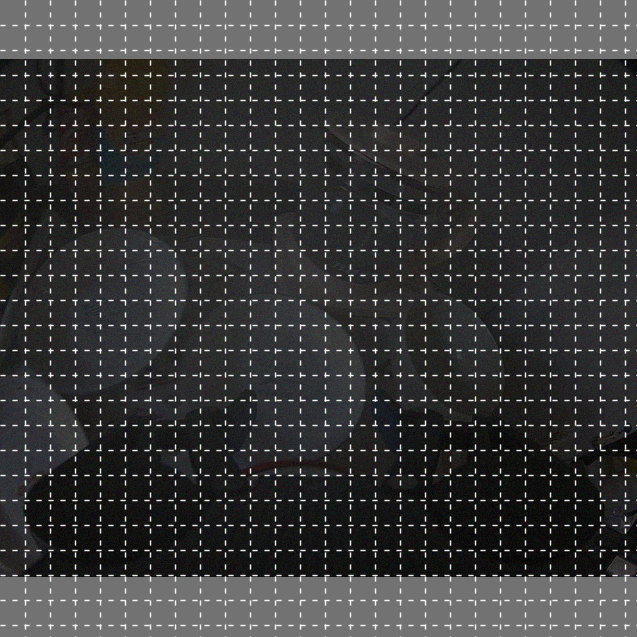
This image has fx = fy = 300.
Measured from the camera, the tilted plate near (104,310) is 10 inches away.
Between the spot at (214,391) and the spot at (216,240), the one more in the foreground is the spot at (214,391).
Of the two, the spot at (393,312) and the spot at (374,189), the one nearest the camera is the spot at (374,189).
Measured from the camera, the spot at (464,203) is 11 inches away.
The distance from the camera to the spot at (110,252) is 11 inches.
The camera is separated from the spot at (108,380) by 9 inches.
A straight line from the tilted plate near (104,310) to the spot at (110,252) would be 3 inches long.
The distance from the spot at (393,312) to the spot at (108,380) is 13 inches.
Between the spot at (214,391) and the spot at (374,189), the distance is 9 inches.
